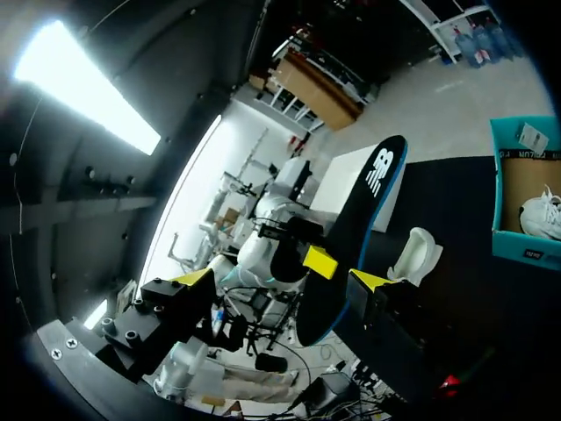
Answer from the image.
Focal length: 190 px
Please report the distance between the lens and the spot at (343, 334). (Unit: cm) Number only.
51
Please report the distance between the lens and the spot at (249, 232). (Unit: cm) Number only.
397
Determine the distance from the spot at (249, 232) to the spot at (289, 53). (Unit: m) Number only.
3.69
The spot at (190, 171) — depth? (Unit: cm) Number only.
444
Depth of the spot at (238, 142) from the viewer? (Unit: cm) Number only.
463
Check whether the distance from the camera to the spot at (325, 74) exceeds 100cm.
Yep
